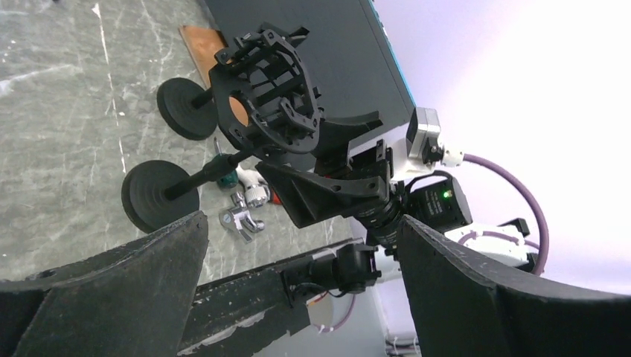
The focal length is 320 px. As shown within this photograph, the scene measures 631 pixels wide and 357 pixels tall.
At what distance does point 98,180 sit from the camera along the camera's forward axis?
389 millimetres

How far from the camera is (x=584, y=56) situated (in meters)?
0.682

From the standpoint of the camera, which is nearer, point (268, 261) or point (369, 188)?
point (369, 188)

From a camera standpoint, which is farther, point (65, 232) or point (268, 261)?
point (268, 261)

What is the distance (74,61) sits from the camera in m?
0.410

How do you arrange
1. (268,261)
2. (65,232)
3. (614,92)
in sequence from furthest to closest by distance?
(614,92) → (268,261) → (65,232)

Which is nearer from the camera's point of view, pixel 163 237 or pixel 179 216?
pixel 163 237

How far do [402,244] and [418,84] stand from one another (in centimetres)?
80.8

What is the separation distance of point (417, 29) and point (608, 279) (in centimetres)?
72.5

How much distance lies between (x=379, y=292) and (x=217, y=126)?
0.629 metres

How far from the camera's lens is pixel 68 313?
0.065 m

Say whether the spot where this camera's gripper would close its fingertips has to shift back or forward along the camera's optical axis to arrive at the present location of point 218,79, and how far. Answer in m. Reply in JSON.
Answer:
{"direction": "forward", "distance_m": 0.104}

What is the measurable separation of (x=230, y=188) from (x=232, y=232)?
0.074 meters

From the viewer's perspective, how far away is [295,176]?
12.06 inches

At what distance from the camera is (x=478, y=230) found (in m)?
0.481

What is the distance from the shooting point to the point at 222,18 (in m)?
0.636

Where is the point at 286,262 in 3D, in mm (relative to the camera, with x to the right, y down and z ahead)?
(-55, 160, 624)

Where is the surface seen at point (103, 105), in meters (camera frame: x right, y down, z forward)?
(-0.281, -0.100, 0.424)

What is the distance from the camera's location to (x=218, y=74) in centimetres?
25.5

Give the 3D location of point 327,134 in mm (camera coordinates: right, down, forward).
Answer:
(16, -55, 390)

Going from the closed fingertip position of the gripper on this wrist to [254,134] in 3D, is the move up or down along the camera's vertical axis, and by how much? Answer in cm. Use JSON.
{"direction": "up", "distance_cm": 5.2}

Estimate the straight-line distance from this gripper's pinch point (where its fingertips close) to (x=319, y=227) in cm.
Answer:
62.6

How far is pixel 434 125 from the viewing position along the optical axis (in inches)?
12.14

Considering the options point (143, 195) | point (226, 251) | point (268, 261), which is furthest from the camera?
point (268, 261)

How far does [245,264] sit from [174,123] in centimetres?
25.5

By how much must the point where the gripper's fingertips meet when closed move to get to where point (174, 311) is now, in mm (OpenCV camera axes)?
(-44, 29, -36)

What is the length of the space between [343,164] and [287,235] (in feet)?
1.075
